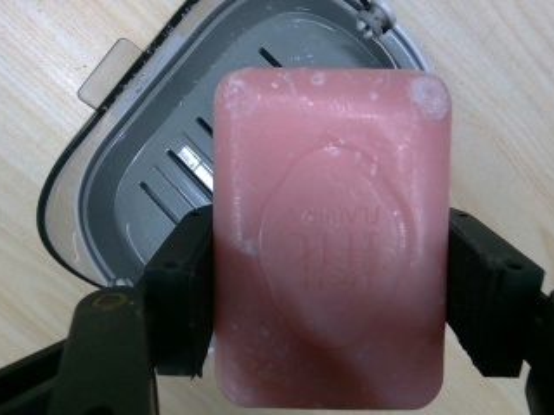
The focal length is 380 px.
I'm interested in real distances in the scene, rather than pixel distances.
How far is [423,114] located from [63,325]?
195mm

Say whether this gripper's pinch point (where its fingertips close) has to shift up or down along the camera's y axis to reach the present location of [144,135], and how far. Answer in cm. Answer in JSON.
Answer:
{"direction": "up", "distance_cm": 3.2}

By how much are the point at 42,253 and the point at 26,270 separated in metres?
0.012

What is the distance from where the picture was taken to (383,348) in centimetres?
7.7

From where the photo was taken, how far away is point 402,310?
0.076 meters

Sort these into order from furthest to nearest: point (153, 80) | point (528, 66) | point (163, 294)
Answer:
point (528, 66) > point (153, 80) > point (163, 294)

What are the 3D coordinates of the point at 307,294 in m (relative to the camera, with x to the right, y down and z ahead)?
(0.006, 0.017, 0.075)

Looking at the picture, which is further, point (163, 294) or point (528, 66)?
point (528, 66)

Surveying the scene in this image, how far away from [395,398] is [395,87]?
6.5 cm

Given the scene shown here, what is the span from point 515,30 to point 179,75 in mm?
136

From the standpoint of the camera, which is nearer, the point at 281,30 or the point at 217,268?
the point at 217,268

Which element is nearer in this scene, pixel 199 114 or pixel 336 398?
pixel 336 398

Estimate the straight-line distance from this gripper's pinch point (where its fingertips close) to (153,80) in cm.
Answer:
7.5

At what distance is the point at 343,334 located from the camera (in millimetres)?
77

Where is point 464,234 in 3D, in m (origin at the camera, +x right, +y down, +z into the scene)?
(0.040, 0.006, 0.078)

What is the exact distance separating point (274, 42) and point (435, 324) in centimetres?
11.4

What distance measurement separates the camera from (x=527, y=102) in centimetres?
15.7

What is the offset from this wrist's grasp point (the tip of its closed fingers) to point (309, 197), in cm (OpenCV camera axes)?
(-0.7, -0.8, -3.9)

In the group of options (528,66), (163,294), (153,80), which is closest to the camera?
(163,294)

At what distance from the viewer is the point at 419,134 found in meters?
0.071

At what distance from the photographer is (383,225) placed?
0.240 ft

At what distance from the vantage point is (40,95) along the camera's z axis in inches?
6.29

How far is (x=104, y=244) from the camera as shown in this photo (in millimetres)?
137

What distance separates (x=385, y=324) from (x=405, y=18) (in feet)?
0.421

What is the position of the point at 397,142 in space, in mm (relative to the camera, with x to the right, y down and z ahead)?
(23, -12, 71)

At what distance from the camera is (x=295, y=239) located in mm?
74

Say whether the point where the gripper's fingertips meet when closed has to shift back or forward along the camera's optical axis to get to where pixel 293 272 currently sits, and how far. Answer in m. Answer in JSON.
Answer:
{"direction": "back", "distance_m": 0.037}
